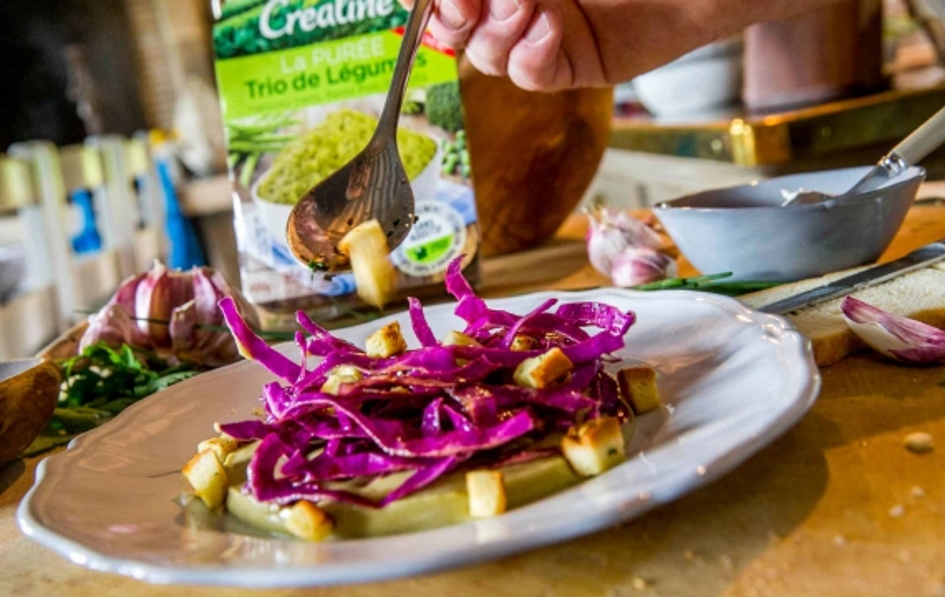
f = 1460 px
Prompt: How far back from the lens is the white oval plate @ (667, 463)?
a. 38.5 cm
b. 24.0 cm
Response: a

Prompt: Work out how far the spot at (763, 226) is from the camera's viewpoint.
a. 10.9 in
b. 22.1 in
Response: b

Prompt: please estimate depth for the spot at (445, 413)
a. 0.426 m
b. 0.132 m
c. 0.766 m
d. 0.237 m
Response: a

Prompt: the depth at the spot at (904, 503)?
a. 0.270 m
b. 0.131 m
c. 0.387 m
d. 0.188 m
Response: c

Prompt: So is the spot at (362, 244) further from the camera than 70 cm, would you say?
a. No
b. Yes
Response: a

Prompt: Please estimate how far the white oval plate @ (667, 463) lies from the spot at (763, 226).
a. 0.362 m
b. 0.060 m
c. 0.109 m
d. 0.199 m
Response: d

